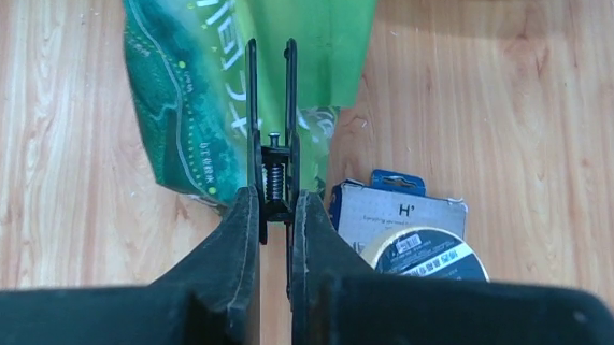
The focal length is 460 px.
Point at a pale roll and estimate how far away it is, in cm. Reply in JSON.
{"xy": [411, 232], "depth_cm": 35.9}
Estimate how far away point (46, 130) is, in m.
0.405
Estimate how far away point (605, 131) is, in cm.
47.5
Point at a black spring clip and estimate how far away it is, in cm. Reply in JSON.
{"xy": [274, 162], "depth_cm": 15.3}
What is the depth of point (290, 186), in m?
0.153
